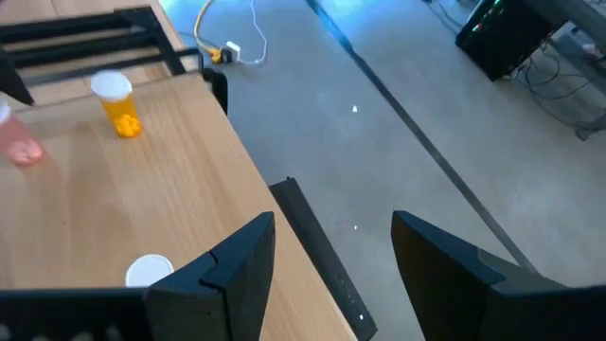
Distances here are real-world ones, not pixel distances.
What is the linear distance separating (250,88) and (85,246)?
150.7 cm

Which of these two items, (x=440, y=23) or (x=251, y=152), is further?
(x=440, y=23)

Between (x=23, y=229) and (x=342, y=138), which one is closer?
(x=23, y=229)

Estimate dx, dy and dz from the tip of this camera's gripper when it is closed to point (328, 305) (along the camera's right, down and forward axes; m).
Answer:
(0.006, 0.096, 0.150)

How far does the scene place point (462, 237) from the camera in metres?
1.549

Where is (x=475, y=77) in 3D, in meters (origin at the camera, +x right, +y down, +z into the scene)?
(1.253, -0.706, 2.285)

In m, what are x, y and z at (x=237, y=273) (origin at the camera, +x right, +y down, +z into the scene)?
(-0.015, 0.022, 0.065)

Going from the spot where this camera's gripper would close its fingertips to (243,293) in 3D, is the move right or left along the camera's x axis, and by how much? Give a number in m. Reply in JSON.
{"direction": "left", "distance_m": 0.025}

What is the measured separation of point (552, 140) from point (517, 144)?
0.373 m

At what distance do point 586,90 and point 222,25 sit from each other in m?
3.074

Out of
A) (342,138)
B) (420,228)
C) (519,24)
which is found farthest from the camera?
(519,24)

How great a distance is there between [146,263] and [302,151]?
1.368 meters

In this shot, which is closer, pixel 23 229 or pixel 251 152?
pixel 23 229

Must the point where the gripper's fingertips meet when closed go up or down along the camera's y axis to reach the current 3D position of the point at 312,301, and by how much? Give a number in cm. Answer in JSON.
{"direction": "down", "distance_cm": 9.1}

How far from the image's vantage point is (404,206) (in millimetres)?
1544

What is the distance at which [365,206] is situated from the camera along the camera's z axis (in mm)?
1486

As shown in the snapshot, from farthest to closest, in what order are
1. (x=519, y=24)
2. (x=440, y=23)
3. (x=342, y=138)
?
(x=440, y=23) → (x=519, y=24) → (x=342, y=138)

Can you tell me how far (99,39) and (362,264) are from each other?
1197 mm

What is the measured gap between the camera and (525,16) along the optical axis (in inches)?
81.43

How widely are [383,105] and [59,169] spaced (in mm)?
1782

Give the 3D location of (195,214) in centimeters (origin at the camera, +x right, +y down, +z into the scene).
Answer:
(-9.9, 3.8, 26.6)

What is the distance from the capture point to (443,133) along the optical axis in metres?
1.890

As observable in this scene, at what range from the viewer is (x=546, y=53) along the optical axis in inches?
109.94

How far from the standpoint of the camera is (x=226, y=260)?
6.9 centimetres

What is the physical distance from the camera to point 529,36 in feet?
6.887

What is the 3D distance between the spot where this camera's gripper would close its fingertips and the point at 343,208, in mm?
1354

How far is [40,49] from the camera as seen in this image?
1.493 ft
